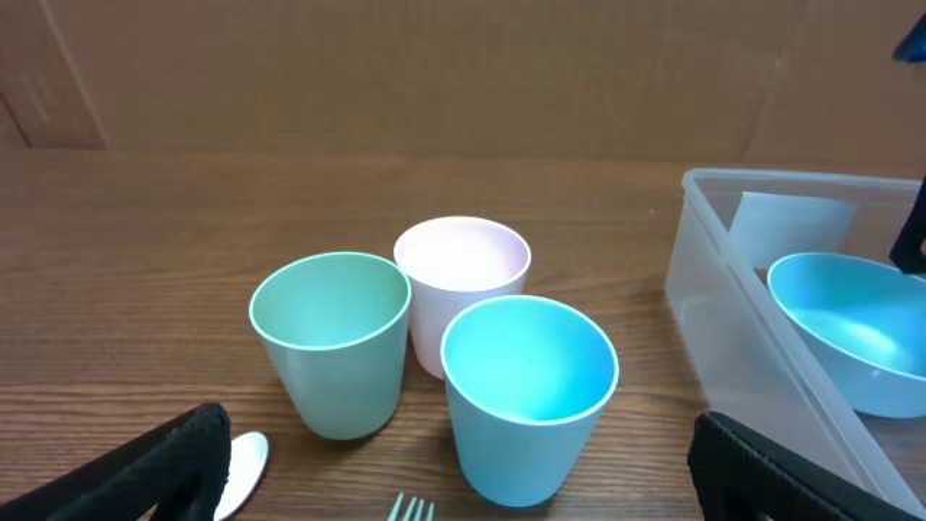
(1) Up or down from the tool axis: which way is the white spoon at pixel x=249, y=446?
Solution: Down
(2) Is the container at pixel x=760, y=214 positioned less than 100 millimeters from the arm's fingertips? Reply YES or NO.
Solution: NO
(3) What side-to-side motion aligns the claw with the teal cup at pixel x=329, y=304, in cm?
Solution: Left: 7.9 centimeters
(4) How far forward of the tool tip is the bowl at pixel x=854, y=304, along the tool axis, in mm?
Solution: 222 millimeters
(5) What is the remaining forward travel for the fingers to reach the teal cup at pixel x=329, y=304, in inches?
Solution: 6.5 inches
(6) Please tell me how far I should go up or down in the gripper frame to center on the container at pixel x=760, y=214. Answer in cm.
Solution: Down: 4.5 centimeters
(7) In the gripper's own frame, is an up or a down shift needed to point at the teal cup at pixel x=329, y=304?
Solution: Down
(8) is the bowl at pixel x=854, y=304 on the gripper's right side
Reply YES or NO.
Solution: YES
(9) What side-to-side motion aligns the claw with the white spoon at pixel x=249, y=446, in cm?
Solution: Left: 11.4 centimeters
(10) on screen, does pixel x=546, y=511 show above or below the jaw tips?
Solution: Below
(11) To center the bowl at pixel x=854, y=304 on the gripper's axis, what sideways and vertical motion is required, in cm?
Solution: Right: 28.6 centimeters, down: 10.5 centimeters
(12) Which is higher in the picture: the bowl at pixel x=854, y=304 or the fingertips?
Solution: The bowl at pixel x=854, y=304
